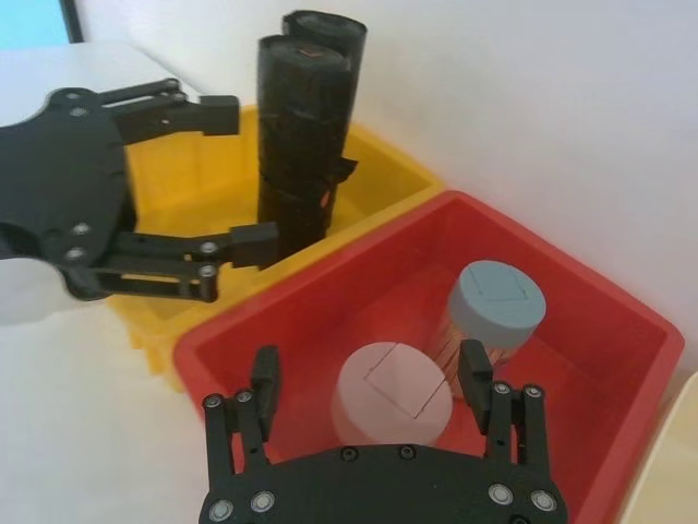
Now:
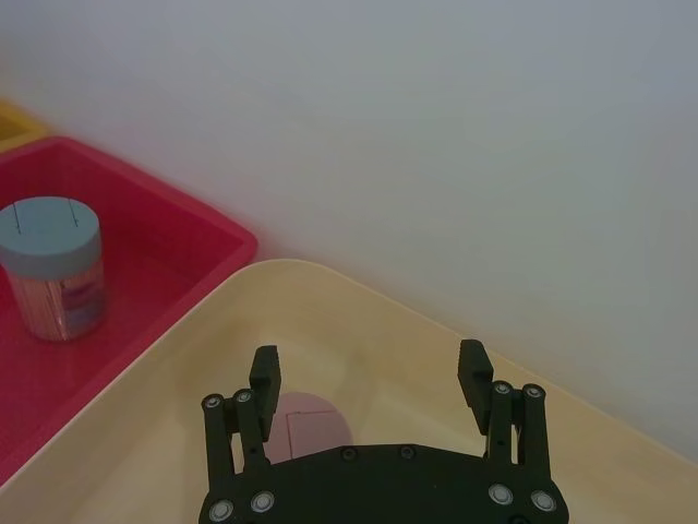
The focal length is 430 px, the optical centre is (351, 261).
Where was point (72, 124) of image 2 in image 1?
[457, 179]
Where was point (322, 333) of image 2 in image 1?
out of view
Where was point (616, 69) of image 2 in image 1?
out of view
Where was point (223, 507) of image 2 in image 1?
on the gripper
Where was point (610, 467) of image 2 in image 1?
out of view
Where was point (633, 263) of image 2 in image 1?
out of view
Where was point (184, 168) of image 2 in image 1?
[581, 238]
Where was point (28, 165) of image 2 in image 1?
[434, 219]
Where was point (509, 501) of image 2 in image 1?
on the gripper
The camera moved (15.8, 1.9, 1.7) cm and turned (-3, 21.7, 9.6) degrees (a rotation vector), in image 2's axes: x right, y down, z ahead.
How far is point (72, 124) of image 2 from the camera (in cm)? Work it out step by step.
Same point in image 1: (457, 179)
Lens distortion: small
Corrected for the turn = (457, 179) rotated by (3, -21.7, -9.6) degrees = (276, 154)
Disparity in x = 276 - 72 = 204 px
Pixels from centre = 276 - 351 = -75 px
Depth = (focal length · move right - pixels from centre · move ahead) / disparity = (430 · 15.8 - (-75) · 1.7) / 204 = (6794 - (-127.5)) / 204 = 6921.5 / 204 = 33.9 cm
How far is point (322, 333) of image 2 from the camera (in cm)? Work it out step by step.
Same point in image 1: out of view, so can't triangulate
Estimated depth ≈ 30.1 cm
